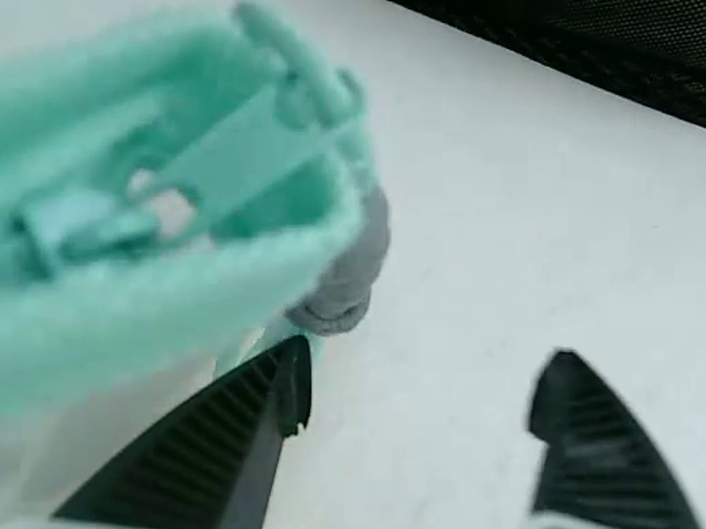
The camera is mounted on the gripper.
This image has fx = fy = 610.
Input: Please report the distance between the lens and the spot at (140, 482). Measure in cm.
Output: About 9.1 cm
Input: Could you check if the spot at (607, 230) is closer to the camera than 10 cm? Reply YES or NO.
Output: NO
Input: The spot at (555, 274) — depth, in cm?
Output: About 26.7 cm
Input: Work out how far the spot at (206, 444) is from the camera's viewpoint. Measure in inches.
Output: About 4.0 in
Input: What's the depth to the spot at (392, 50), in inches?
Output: About 13.2 in
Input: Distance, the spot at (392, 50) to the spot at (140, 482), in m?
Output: About 0.290 m
